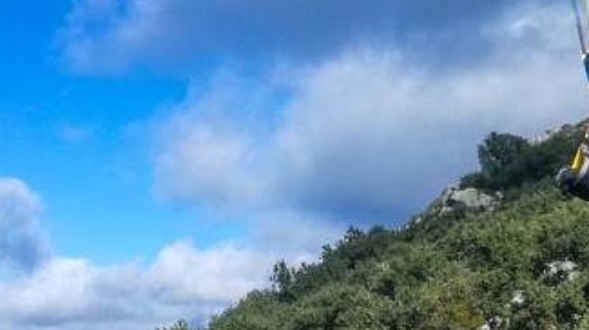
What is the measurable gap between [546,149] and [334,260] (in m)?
11.0

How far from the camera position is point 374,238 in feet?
97.9

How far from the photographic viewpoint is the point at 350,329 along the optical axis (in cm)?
1832

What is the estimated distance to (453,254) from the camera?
19.8 meters

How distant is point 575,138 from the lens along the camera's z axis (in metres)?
36.9

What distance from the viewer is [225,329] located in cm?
2225

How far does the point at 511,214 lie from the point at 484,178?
510 inches

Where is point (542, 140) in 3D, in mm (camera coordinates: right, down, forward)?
(11105, -1094, 41810)

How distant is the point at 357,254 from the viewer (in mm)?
28531

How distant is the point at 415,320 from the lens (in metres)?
16.0

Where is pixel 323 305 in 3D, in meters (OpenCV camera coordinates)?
(0.66, 3.14, 21.24)

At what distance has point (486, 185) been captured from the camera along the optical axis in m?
34.1

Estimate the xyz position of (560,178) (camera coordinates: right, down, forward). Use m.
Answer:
(1.30, 0.07, 4.57)

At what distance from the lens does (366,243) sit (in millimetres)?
29166
